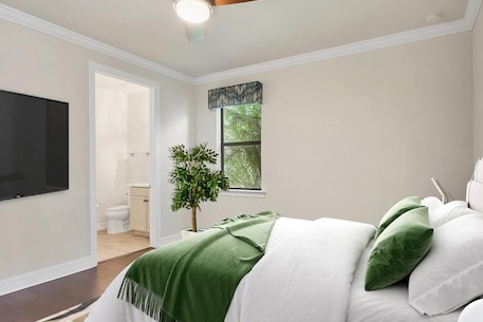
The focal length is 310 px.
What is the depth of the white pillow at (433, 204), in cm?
243.2
